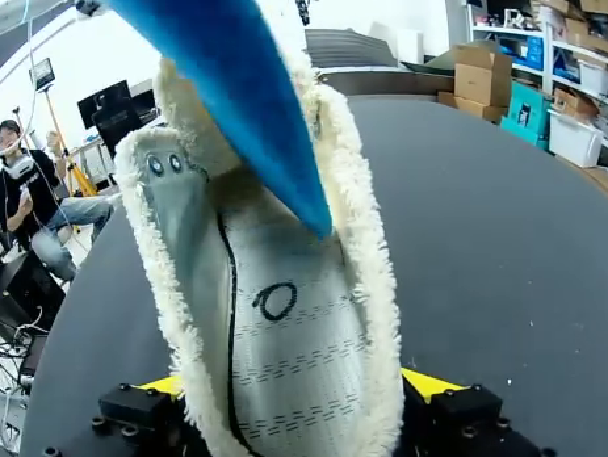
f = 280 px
Q: Estimate how far from the lens the spot at pixel (353, 41) is.
A: Roughly 2300 mm
Q: Which is farther away in this picture, the spot at pixel (449, 344) or the spot at pixel (479, 230)?
A: The spot at pixel (479, 230)
Q: Estimate depth: the spot at pixel (216, 427).
A: Roughly 56 mm
Q: Compute the depth of the spot at pixel (268, 405) in camera coordinates.
A: Roughly 91 mm
Q: What is the depth value of the spot at pixel (346, 54)?
A: Roughly 2341 mm
Q: How far is it from the spot at pixel (216, 427) over to the spot at pixel (479, 230)?
A: Roughly 211 mm
Q: The spot at pixel (177, 158) — depth?
A: Roughly 118 mm
